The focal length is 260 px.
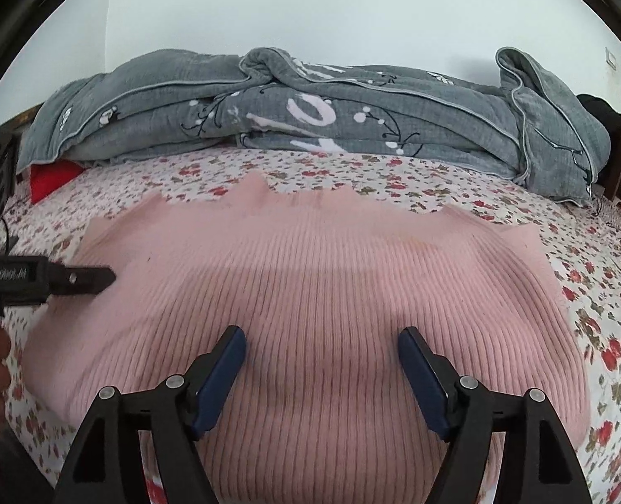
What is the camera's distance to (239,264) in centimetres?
15.1

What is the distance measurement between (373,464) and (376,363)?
0.144ft

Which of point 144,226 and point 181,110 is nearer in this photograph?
point 144,226

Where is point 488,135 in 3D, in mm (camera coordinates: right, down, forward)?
(350, -240, 382)

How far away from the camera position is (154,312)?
11.8 cm

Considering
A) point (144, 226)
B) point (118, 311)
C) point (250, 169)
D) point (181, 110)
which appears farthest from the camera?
point (181, 110)

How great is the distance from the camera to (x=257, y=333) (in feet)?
0.368

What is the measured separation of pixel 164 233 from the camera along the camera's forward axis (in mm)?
191

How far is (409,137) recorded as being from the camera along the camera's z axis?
436 millimetres

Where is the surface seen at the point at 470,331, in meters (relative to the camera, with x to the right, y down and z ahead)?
(0.076, 0.037, 0.101)

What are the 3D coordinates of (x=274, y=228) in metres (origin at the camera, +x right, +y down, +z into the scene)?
(-0.027, -0.018, 0.192)

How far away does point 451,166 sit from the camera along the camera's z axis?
1.386 feet

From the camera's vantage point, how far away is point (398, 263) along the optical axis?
0.148 m

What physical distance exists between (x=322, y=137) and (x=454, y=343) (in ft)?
1.484

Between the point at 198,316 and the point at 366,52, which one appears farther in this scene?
the point at 366,52

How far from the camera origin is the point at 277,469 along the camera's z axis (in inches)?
2.58

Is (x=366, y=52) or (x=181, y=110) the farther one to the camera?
(x=366, y=52)

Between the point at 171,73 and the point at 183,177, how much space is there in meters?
0.311

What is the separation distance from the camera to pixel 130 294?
13.0 centimetres

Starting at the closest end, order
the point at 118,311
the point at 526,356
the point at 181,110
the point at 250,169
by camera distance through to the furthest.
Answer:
1. the point at 526,356
2. the point at 118,311
3. the point at 250,169
4. the point at 181,110

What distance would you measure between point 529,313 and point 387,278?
8.7 centimetres

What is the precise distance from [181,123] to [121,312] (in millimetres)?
505

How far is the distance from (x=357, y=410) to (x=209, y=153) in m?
0.552
